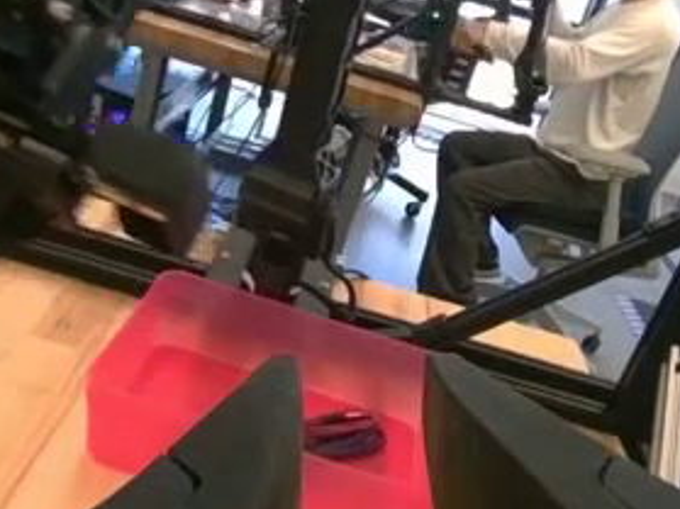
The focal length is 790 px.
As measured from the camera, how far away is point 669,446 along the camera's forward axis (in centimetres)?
69.1

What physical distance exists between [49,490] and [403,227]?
3.086m

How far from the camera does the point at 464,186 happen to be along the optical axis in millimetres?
2408

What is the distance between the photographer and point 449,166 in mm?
2479

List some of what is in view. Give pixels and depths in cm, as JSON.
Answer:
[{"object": "person", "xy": [583, 84], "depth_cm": 231.1}]

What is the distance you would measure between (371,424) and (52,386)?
9.82 inches

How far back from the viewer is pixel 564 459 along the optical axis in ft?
0.247

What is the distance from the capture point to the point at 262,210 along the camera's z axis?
69.5cm

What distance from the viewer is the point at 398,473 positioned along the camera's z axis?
2.018 ft

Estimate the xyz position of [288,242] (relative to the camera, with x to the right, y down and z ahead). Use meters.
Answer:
(-0.048, -0.011, 0.721)

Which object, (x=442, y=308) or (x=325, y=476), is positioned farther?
(x=442, y=308)

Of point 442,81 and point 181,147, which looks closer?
point 181,147

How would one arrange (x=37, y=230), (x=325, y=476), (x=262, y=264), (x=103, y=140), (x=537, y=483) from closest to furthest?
(x=537, y=483)
(x=103, y=140)
(x=37, y=230)
(x=325, y=476)
(x=262, y=264)

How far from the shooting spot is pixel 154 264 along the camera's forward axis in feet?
2.555

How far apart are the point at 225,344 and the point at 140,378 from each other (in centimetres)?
8.8

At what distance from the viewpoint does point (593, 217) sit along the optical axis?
2430mm

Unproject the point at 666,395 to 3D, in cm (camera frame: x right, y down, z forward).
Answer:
(28.7, 12.5, 71.1)

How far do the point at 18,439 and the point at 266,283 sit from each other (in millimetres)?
278
